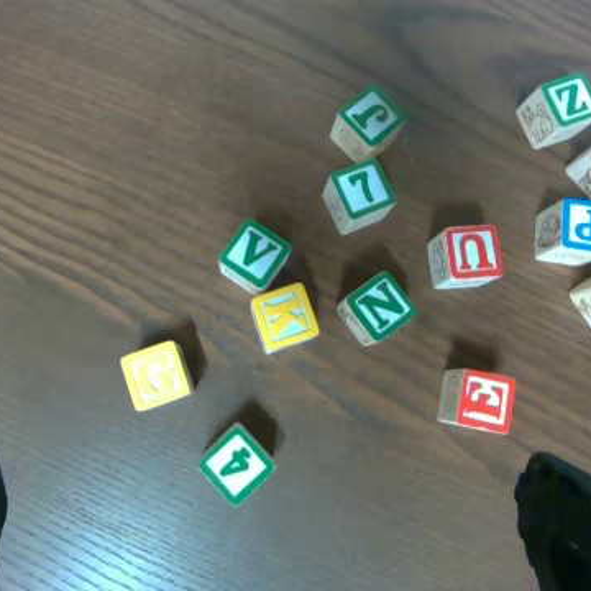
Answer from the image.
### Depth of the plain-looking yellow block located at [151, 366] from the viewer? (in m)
0.282

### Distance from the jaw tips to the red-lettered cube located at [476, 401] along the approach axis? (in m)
0.159

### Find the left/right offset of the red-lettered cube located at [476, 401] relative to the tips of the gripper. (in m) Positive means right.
0.118

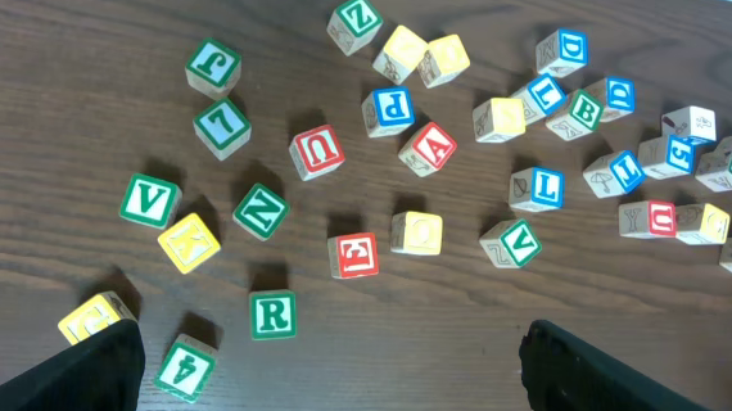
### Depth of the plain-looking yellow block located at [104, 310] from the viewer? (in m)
0.258

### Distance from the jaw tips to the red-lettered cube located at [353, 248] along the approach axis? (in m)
0.183

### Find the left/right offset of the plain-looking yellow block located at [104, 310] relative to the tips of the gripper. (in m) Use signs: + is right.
-0.139

